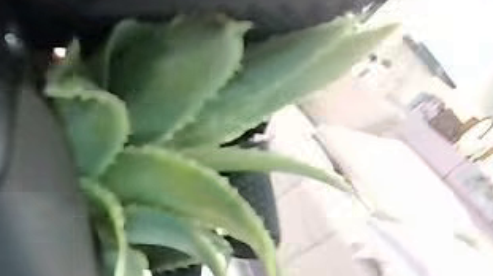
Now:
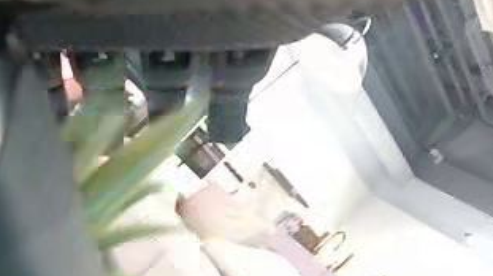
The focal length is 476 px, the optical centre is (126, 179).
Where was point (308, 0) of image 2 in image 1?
on the gripper
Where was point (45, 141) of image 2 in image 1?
moved
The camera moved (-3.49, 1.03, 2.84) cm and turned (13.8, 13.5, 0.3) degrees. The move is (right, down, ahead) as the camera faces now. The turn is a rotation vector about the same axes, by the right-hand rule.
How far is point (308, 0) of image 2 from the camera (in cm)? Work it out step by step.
In image 1: it moves with the camera, so can't triangulate
Depth ≈ 5.6 cm
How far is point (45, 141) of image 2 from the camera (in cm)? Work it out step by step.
In image 1: it moved, so can't triangulate
Depth ≈ 7.5 cm
